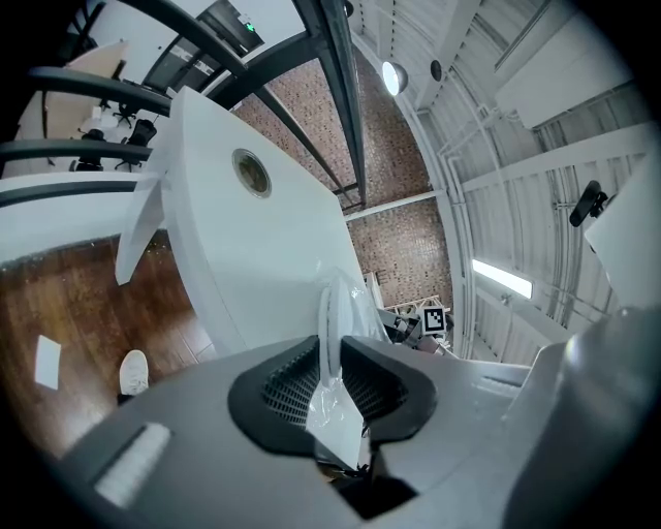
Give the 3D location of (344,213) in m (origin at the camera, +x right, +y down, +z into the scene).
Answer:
(0.290, -0.950, 3.072)

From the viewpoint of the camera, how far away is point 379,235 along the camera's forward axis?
3.05 m

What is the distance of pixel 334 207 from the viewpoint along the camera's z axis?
61.8 cm

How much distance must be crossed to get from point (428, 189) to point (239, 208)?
3.49 metres

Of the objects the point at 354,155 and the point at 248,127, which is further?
the point at 354,155

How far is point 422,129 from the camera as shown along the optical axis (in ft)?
7.30

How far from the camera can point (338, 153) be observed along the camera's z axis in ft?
9.35

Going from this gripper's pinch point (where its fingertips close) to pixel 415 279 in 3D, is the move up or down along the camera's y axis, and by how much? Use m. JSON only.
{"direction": "down", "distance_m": 0.354}

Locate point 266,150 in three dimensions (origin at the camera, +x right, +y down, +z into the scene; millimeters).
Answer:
(-96, -168, 201)

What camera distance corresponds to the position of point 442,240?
276.7cm

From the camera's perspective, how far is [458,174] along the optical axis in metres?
2.30

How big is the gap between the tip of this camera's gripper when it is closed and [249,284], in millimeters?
86

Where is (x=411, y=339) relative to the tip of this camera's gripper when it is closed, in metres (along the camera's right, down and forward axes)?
(0.172, 0.121, 0.191)

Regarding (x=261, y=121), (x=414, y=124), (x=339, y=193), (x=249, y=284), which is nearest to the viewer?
(x=249, y=284)

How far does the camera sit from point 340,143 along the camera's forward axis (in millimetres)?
2786

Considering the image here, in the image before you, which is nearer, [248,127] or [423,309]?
[248,127]

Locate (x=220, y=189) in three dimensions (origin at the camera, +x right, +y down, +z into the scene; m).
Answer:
(-0.096, -0.062, 0.114)

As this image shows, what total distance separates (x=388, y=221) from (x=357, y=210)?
0.66 m

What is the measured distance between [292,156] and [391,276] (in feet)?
11.17

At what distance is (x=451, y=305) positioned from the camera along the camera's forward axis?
3.00 meters

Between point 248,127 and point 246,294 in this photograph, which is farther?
point 248,127

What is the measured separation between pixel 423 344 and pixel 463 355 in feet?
15.56

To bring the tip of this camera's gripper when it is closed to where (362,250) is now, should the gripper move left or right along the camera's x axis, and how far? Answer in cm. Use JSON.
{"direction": "right", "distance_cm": 65.6}

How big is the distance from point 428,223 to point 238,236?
3408 millimetres

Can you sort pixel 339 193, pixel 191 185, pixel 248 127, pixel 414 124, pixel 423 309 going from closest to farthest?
pixel 191 185 → pixel 248 127 → pixel 423 309 → pixel 339 193 → pixel 414 124

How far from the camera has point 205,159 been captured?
100 mm

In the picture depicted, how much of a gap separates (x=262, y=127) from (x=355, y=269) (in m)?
4.40
